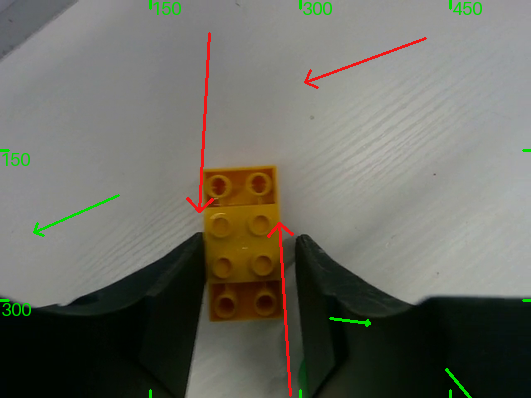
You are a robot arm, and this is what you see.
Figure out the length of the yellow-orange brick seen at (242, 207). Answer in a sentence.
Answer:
End to end, the yellow-orange brick seen at (242, 207) spans about 6.4 centimeters.
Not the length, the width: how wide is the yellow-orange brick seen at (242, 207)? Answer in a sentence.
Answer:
A grasp on the yellow-orange brick seen at (242, 207) requires a jaw opening of about 3.1 centimeters.
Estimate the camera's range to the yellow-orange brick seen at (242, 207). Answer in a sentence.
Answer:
In camera coordinates, the yellow-orange brick seen at (242, 207) has a depth of 13.1 centimeters.
